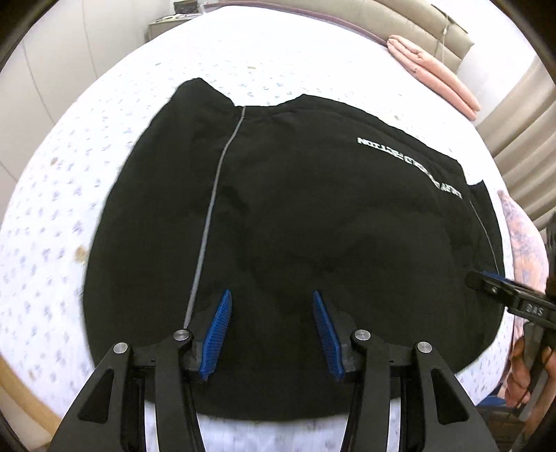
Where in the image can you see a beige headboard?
(399,21)

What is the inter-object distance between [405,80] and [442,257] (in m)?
0.886

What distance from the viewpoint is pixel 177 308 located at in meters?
0.134

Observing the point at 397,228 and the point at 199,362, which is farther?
the point at 397,228

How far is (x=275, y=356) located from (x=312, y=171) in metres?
0.150

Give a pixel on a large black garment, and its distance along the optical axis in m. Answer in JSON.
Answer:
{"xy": [295, 226], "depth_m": 0.166}

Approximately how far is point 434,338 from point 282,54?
626mm

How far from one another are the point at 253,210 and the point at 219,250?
0.041m

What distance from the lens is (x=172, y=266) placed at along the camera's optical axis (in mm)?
145

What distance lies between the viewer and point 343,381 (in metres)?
0.064

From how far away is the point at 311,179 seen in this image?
178mm

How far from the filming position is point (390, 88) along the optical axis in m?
0.491

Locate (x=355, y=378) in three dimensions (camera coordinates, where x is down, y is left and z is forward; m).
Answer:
(0.053, -0.030, 0.064)

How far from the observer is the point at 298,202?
172mm

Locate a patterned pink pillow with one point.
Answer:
(524, 236)

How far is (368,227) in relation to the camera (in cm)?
16.5

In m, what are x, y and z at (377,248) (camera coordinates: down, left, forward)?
(0.010, -0.081, 0.159)

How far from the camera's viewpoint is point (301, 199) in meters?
0.173

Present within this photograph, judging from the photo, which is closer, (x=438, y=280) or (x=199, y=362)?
(x=199, y=362)
